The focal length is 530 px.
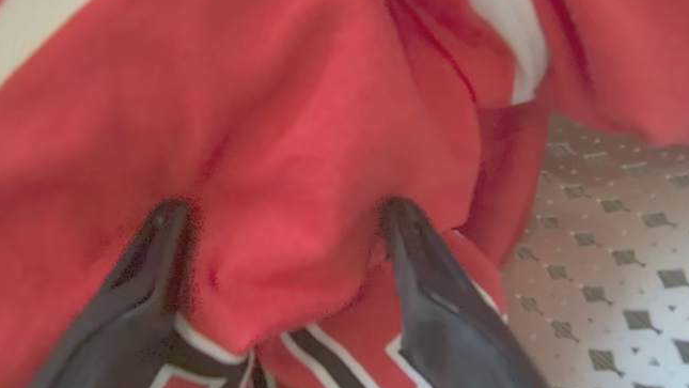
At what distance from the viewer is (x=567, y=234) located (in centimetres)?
15.8

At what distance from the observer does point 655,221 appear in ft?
0.455

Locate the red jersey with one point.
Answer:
(263, 103)

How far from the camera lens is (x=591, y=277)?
5.76 inches

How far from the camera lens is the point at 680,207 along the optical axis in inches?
5.31
